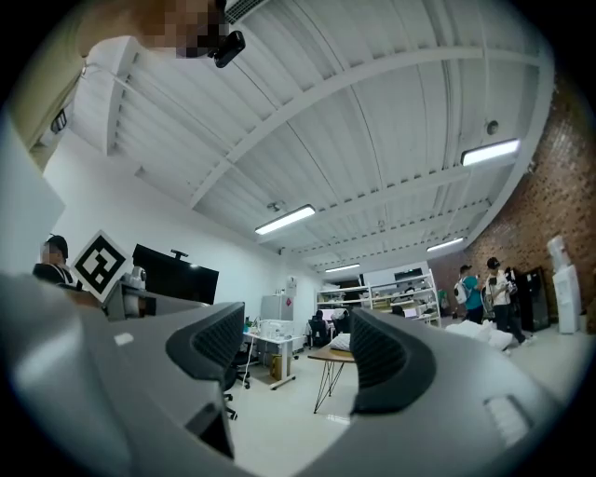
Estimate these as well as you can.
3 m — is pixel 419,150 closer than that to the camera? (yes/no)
yes

